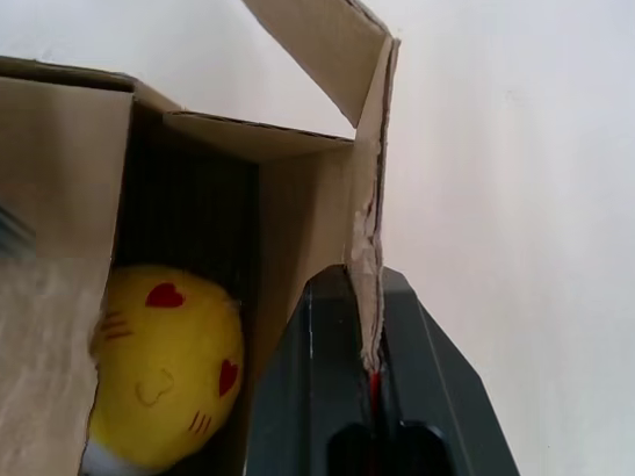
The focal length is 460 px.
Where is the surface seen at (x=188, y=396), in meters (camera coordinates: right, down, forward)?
(-0.034, 0.041, 0.120)

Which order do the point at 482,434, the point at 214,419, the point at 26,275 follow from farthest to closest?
the point at 214,419 > the point at 26,275 > the point at 482,434

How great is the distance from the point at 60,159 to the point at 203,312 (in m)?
0.060

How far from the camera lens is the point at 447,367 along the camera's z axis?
64 millimetres

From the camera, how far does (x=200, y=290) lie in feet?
0.434

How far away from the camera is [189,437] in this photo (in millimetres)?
122

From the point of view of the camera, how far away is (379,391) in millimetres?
61

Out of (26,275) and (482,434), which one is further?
(26,275)

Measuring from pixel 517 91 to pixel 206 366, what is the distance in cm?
18.5

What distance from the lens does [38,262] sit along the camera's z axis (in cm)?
8.1

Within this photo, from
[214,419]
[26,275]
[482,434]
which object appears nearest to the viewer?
[482,434]

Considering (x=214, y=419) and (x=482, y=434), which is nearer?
(x=482, y=434)

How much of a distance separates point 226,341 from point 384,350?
0.249ft

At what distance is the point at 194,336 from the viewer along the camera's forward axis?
0.124 metres

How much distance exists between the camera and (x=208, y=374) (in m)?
0.124

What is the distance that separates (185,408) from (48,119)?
77 mm

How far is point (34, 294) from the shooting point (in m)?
0.081

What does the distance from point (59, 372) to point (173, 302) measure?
1.73 inches

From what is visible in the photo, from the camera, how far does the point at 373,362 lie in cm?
6.3

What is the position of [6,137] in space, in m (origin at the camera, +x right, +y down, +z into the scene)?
(-0.054, -0.017, 0.080)

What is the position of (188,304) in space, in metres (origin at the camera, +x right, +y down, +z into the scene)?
(-0.036, 0.018, 0.128)

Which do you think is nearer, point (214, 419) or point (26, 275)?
point (26, 275)

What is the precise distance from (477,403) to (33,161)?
0.083 metres
